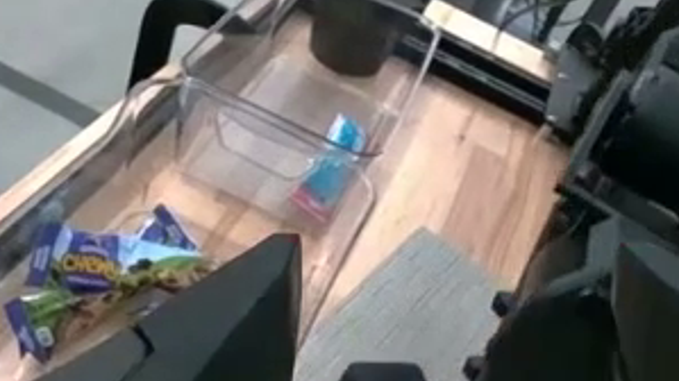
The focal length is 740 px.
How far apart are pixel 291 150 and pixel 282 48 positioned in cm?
27.1

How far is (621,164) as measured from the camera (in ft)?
1.042

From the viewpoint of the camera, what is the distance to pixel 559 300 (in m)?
0.263

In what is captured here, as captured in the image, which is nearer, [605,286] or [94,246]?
[605,286]

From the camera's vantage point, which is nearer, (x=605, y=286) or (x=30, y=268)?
(x=605, y=286)

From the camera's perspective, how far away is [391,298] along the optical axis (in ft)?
1.852

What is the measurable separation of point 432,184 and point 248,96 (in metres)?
0.190

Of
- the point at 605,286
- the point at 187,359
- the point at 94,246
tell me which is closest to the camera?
the point at 187,359

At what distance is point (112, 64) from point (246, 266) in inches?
82.61

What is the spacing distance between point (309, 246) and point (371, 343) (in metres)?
0.095

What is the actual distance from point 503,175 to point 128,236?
38.8 cm

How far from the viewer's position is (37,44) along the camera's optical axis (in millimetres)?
2040

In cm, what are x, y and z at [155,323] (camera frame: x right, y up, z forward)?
(-1.9, -1.3, 7.8)

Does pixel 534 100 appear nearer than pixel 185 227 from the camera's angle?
No

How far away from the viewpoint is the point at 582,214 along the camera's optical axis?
30.8cm

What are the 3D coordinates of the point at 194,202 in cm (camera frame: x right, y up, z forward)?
(-10.8, -0.9, 57.3)

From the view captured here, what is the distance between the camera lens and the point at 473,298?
0.590 meters

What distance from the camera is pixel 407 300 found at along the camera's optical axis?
1.861 feet

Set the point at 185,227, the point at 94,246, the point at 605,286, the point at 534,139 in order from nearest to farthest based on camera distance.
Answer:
the point at 605,286 < the point at 94,246 < the point at 185,227 < the point at 534,139

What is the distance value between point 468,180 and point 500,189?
0.110 ft

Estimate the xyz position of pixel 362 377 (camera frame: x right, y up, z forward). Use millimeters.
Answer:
(12, -92, 369)

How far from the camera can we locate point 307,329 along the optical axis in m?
0.520

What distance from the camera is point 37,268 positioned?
455mm
